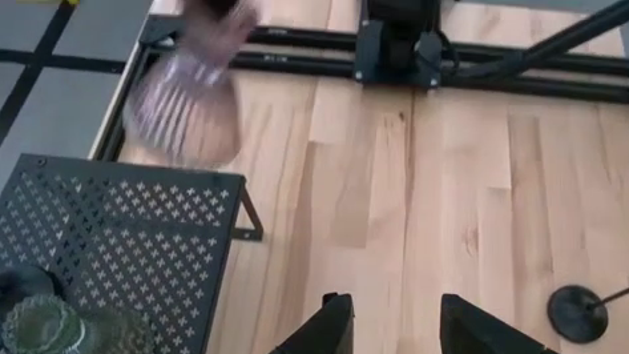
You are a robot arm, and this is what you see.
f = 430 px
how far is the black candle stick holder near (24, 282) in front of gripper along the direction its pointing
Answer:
21.8 cm.
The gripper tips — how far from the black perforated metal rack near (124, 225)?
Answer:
35.7 cm.
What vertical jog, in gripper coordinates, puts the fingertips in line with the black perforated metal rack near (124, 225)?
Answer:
Down by 6.2 cm.
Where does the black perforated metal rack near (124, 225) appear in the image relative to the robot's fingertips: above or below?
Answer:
Above.
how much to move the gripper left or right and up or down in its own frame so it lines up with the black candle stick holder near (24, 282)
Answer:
Left by 28.4 cm, then down by 9.4 cm.
